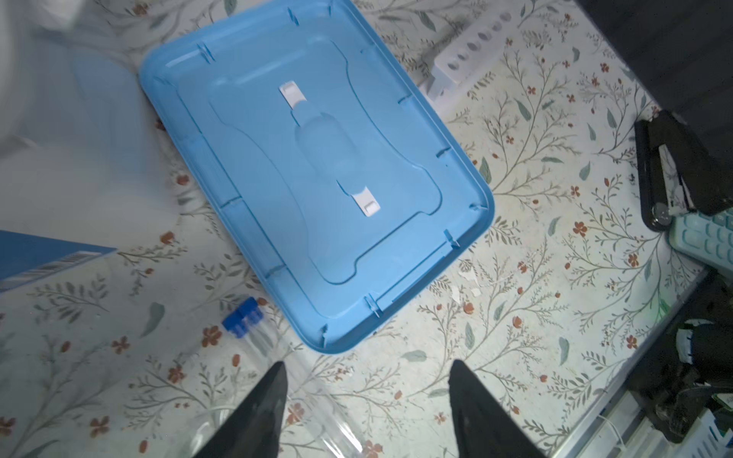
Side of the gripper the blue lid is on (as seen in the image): left
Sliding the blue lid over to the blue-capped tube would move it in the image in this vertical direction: down.
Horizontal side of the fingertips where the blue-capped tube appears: left
